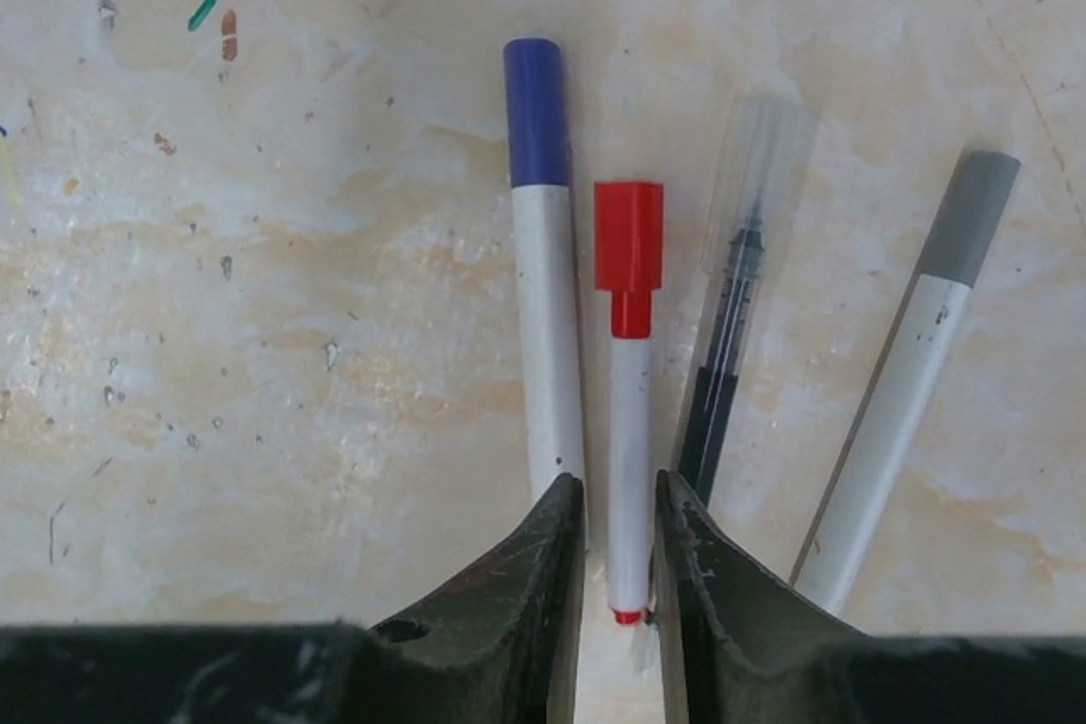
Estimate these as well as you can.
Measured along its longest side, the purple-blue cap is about 3.0 cm.
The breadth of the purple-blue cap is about 1.2 cm.
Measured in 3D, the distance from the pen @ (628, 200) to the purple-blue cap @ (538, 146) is 2.3 cm.
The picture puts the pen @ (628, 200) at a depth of 15.4 cm.
